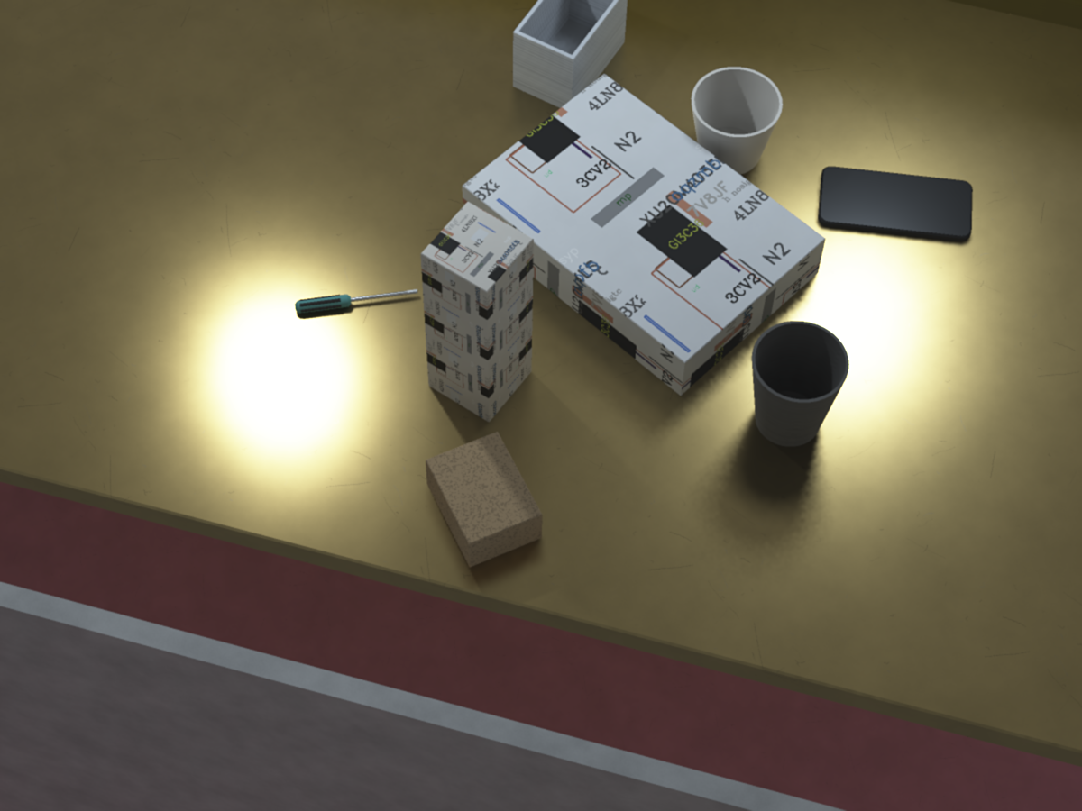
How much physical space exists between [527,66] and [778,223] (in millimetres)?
320

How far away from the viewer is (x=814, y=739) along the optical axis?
9.022 ft

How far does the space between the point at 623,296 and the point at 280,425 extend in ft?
1.118

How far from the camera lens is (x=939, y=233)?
6.710 ft

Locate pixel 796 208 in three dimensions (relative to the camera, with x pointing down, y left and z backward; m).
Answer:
(-0.196, -0.254, -2.070)

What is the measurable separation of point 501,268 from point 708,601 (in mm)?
349

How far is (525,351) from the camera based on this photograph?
1.918 m

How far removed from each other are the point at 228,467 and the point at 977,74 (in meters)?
0.882

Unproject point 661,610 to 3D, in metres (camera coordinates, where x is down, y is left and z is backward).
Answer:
(0.181, -0.106, -1.833)

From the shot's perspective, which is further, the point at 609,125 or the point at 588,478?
the point at 609,125

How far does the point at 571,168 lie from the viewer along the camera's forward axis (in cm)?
201.9

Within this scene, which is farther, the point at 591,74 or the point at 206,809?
the point at 591,74

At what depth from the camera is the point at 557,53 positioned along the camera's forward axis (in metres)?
2.067

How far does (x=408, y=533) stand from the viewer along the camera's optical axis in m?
1.870

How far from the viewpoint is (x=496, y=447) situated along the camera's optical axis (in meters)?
1.868

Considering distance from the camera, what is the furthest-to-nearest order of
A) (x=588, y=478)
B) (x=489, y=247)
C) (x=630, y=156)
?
(x=630, y=156)
(x=588, y=478)
(x=489, y=247)

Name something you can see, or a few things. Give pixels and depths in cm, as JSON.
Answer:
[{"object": "cup", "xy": [736, 114], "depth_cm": 210.6}, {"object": "box", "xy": [647, 232], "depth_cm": 198.0}]

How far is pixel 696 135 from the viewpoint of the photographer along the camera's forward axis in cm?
208.0
